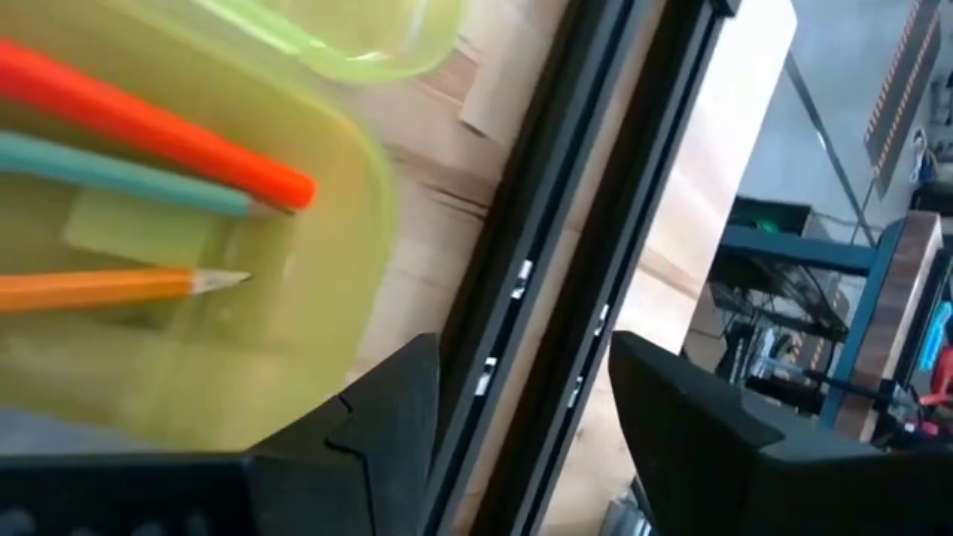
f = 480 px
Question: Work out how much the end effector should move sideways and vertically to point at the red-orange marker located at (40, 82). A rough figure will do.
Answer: left 10 centimetres, up 6 centimetres

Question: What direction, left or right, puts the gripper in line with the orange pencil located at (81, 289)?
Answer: left

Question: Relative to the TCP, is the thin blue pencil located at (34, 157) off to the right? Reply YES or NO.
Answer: NO

